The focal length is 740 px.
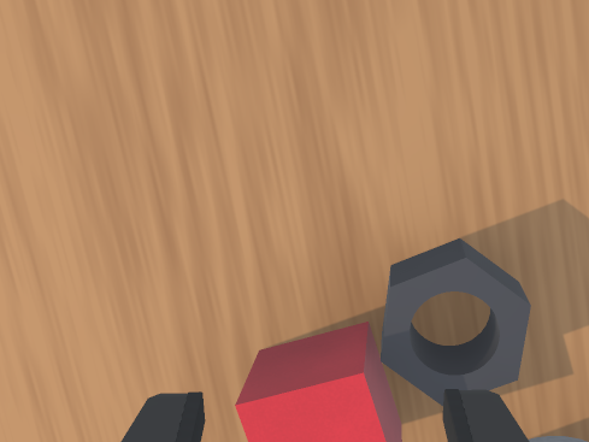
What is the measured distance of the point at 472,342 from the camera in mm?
223

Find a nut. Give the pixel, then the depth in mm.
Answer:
(466, 359), 215 mm

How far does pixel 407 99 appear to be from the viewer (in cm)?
21.0

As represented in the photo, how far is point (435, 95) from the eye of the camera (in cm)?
20.9

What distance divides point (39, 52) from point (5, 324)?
88mm

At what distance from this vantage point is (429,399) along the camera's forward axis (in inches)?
9.12

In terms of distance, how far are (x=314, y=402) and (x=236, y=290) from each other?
0.049 metres

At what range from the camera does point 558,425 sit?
228mm

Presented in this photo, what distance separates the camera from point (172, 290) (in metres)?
0.234

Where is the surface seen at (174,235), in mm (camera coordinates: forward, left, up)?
(230, 37, -4)

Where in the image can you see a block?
(323, 413)

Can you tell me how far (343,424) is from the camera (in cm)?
19.8

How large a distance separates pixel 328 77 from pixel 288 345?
8.3 cm

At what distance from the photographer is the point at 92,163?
22.8cm

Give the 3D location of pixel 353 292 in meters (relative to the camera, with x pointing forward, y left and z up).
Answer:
(0.227, -0.018, -0.022)
